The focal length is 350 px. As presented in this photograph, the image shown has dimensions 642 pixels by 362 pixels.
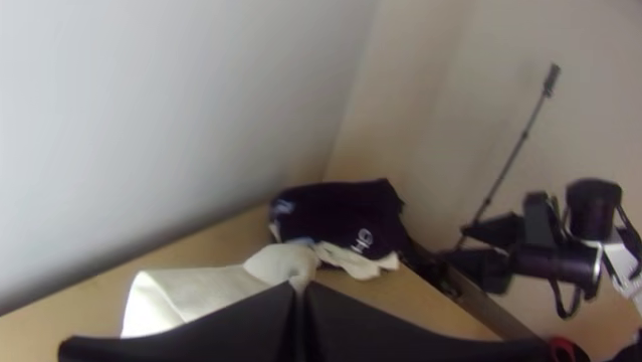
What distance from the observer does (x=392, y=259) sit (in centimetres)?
73.5

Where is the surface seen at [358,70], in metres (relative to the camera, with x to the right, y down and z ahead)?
(0.123, -0.356, 1.079)

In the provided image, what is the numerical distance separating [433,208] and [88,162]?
175.9cm

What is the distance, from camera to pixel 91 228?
588 mm

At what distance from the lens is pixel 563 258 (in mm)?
327

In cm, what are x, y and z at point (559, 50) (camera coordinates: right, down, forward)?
(114.8, -63.5, 128.9)

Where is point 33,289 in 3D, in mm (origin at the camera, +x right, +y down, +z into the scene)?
(-595, 218, 510)

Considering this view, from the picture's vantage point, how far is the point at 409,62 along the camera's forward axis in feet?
4.265

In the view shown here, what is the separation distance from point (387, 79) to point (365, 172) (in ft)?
1.511

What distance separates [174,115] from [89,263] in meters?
0.376

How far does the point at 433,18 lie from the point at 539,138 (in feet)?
2.530

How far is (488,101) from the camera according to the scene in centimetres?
156.0

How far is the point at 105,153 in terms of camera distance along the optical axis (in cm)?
54.4

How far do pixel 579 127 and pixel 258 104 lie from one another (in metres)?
1.506

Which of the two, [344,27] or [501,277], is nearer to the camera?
[501,277]

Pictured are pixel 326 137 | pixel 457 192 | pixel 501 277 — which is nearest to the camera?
pixel 501 277

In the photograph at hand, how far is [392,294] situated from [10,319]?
0.774m

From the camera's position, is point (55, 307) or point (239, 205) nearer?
point (55, 307)

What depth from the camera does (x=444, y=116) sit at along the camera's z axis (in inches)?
67.69

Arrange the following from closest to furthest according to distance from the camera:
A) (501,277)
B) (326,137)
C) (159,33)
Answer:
(501,277) < (159,33) < (326,137)

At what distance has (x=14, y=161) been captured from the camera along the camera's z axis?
1.296ft

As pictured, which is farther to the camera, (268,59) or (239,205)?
(239,205)

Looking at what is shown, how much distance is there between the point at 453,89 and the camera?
5.392 ft
